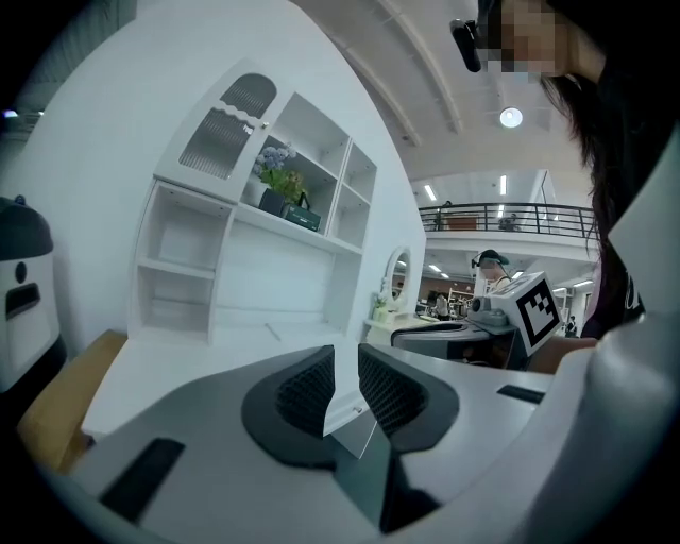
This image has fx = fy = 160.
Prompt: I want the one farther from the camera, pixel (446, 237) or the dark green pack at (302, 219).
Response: pixel (446, 237)

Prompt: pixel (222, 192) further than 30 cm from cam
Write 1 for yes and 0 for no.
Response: 1

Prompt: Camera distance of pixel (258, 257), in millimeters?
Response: roughly 766 mm

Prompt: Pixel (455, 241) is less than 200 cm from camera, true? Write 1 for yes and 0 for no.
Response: 0

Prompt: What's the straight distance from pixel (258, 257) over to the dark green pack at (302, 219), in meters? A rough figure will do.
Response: roughly 0.32 m

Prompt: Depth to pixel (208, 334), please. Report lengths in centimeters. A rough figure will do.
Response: roughly 45 cm

